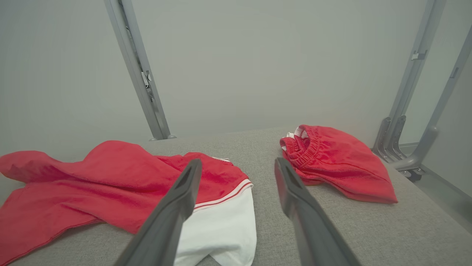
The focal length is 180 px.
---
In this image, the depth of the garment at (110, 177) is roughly 11.0 inches.
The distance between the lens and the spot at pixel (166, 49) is 23.9 inches.
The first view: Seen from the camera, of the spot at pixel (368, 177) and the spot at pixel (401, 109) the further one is the spot at pixel (401, 109).
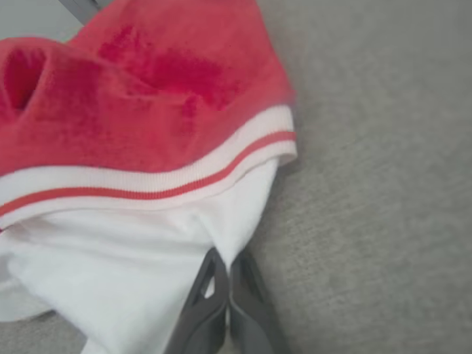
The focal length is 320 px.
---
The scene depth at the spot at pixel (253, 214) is 3.7 inches.
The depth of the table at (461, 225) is 2.9 inches.
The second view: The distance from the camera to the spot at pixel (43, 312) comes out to 4.9 inches.
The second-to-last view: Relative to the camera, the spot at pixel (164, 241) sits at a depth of 2.4 inches.
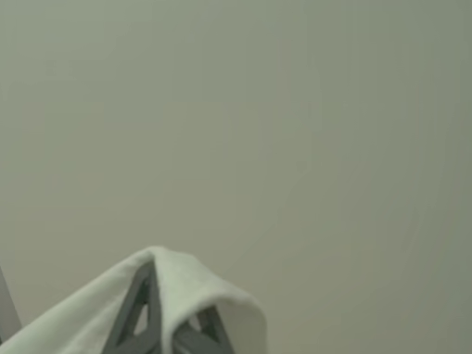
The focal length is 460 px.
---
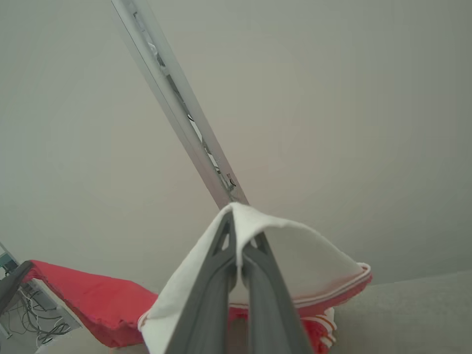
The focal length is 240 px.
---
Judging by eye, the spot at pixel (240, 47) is 17.6 inches from the camera.
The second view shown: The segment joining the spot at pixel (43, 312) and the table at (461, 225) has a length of 5.8 inches.
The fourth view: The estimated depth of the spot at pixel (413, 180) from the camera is 17.0 inches.
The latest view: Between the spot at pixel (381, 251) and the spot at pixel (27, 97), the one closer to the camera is the spot at pixel (381, 251).
